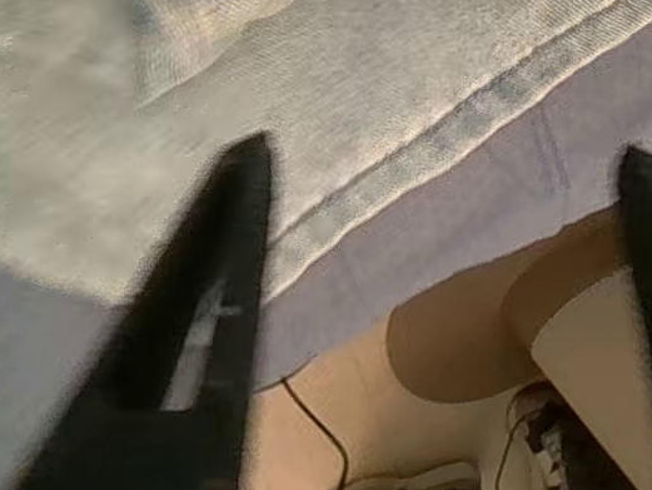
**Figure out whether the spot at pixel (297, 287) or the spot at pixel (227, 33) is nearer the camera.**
Looks like the spot at pixel (227, 33).

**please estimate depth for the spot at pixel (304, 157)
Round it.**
I'd say 24 centimetres.

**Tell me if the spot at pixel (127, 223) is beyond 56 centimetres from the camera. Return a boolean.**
False

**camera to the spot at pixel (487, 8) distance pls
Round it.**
I'd say 23 centimetres.

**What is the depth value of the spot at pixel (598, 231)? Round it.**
115 centimetres.

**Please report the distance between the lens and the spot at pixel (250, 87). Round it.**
22 centimetres or so.

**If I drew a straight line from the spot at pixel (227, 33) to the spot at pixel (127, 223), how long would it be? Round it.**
The distance is about 6 centimetres.

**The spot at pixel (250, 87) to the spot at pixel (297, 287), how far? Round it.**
Best guess: 8 centimetres.

